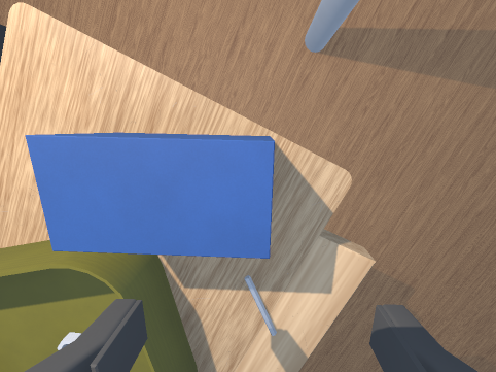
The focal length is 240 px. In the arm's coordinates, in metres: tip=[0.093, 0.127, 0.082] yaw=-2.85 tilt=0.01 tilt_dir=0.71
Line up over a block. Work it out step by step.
Block: pixel (155, 193)
Where the gripper would land: (260, 227)
Gap right in the picture ≈ -0.050 m
Gap up in the picture ≈ 0.047 m
Picture right, in the arm's axes = (cos(yaw), sin(yaw)) = (cos(-2.85), sin(-2.85)) = (-0.958, -0.287)
Picture up, in the arm's axes = (-sin(yaw), cos(yaw)) = (0.287, -0.958)
Move = gap right × picture right + gap up × picture up = -0.050 × (-0.958, -0.287) + 0.047 × (0.287, -0.958) = (0.061, -0.031) m
Target = tip + move = (0.093, 0.127) + (0.061, -0.031) = (0.154, 0.096) m
Distance to move = √(0.061² + (-0.031)²) = 0.068 m
Lined up already (within 0.02 m)? 0.068 ≥ 0.02, so no
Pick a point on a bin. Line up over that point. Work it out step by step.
Bin: pixel (76, 303)
Where the gripper would land: (260, 227)
Gap right in the picture ≈ -0.168 m
Gap up in the picture ≈ -0.078 m
Picture right, in the arm's axes = (cos(yaw), sin(yaw)) = (cos(-2.85), sin(-2.85)) = (-0.958, -0.287)
Picture up, in the arm's axes = (-sin(yaw), cos(yaw)) = (0.287, -0.958)
Move = gap right × picture right + gap up × picture up = -0.168 × (-0.958, -0.287) + (-0.078) × (0.287, -0.958) = (0.139, 0.123) m
Target = tip + move = (0.093, 0.127) + (0.139, 0.123) = (0.232, 0.250) m
Distance to move = √(0.139² + 0.123²) = 0.186 m
Lined up already (within 0.02 m)? 0.186 ≥ 0.02, so no
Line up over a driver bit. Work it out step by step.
Driver bit: pixel (260, 305)
Where the gripper would land: (260, 227)
Gap right in the picture ≈ 0.002 m
Gap up in the picture ≈ -0.073 m
Picture right, in the arm's axes = (cos(yaw), sin(yaw)) = (cos(-2.85), sin(-2.85)) = (-0.958, -0.287)
Picture up, in the arm's axes = (-sin(yaw), cos(yaw)) = (0.287, -0.958)
Move = gap right × picture right + gap up × picture up = 0.002 × (-0.958, -0.287) + (-0.073) × (0.287, -0.958) = (-0.023, 0.069) m
Target = tip + move = (0.093, 0.127) + (-0.023, 0.069) = (0.070, 0.196) m
Distance to move = √((-0.023)² + 0.069²) = 0.073 m
Lined up already (within 0.02 m)? 0.073 ≥ 0.02, so no
